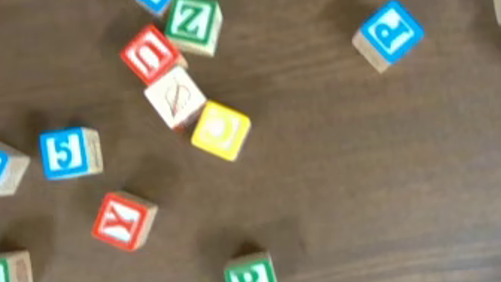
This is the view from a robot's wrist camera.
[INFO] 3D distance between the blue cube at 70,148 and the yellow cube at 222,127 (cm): 10.2
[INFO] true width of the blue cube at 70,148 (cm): 3.7
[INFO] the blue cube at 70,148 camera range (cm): 32.0
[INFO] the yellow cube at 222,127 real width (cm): 3.1
